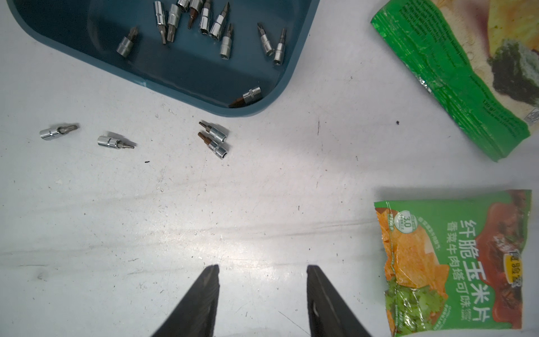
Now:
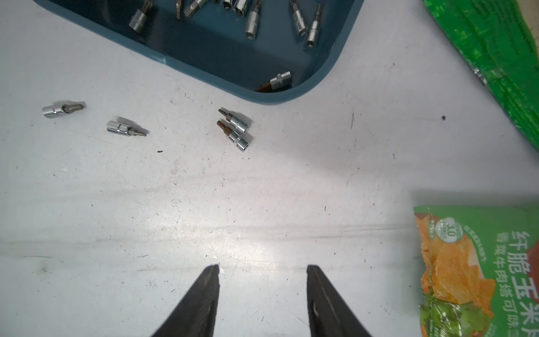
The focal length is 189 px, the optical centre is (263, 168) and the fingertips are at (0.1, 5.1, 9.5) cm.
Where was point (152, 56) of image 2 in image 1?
[134, 80]
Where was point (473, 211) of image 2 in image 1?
[426, 204]
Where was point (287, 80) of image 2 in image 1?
[258, 95]
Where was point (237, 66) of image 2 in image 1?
[214, 83]
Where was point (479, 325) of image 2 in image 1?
[435, 306]
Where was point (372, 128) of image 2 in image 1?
[336, 133]
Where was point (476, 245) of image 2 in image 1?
[429, 234]
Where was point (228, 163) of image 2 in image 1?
[210, 170]
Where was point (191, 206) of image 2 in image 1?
[177, 211]
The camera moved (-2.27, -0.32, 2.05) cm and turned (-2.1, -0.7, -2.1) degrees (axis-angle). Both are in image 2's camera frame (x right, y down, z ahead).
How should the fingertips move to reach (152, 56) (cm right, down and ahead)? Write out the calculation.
In image 1: (134, 80)
Lens distortion: small
With the camera's turn undone = (134, 80) rotated by (2.1, 0.7, 2.1) degrees = (138, 67)
Parallax in x = 138 - 152 = -14 px
Pixels from centre = 138 - 263 = -125 px
Depth = (focal length * move right - pixels from centre * move ahead) / parallax = (189 * (-2.27) - (-125) * 2.05) / (-14) = (-429.03 - (-256.25)) / (-14) = -172.78 / (-14) = 12.3 cm
Right of the camera: about -7.2 cm
Down from the camera: about -6.8 cm
From the fingertips = (right, down, depth) - fingertips = (-7.2, -6.8, 12.3) - (0.1, 5.1, 9.5) = (-7.3, -11.9, 2.8) cm
Between the fingers? no
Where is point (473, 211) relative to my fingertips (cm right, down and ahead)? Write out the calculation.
In image 1: (426, 204)
Lens distortion: small
With the camera's turn undone = (426, 204) rotated by (2.1, 0.7, 2.1) degrees = (428, 203)
Parallax in x = 428 - 473 = -45 px
Pixels from centre = 428 - 263 = 165 px
Depth = (focal length * move right - pixels from centre * move ahead) / parallax = (189 * (-2.27) - 165 * 2.05) / (-45) = (-429.03 - 338.25) / (-45) = -767.28 / (-45) = 17.1 cm
Right of the camera: about 19.0 cm
Down from the camera: about 3.6 cm
From the fingertips = (right, down, depth) - fingertips = (19.0, 3.6, 17.1) - (0.1, 5.1, 9.5) = (18.9, -1.5, 7.6) cm
Between the fingers? no
